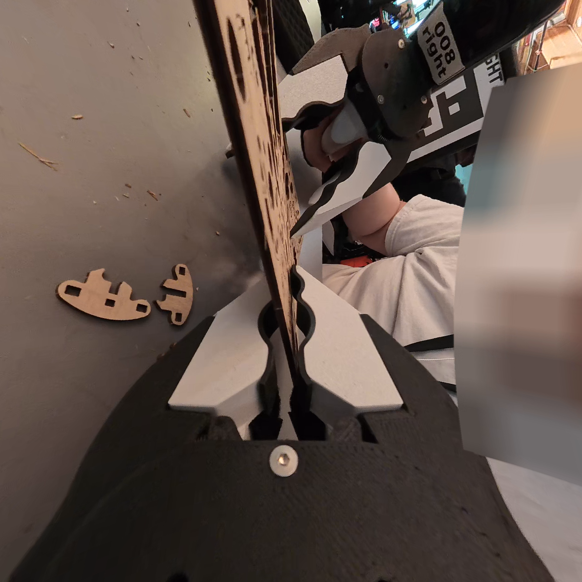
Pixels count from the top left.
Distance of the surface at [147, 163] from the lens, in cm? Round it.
12 centimetres
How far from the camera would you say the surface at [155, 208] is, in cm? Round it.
12 centimetres
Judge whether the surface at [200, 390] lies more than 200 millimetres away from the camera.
no
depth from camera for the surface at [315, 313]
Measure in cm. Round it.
10 centimetres
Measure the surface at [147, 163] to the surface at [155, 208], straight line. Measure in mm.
23 millimetres
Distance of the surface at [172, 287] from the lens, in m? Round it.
0.12 metres
